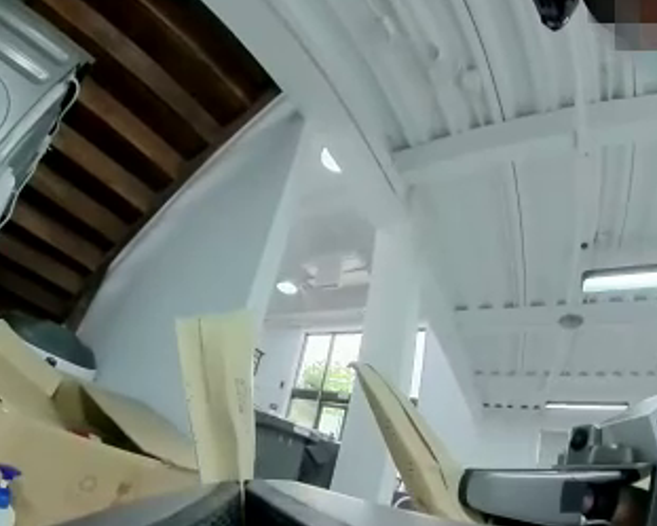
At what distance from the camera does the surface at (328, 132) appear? 1.667m, roughly.
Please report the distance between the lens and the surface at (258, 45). Looks like 1.317m.
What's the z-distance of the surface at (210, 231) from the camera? It's 1.478m away.
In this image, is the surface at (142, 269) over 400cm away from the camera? no
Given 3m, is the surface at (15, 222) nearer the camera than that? yes
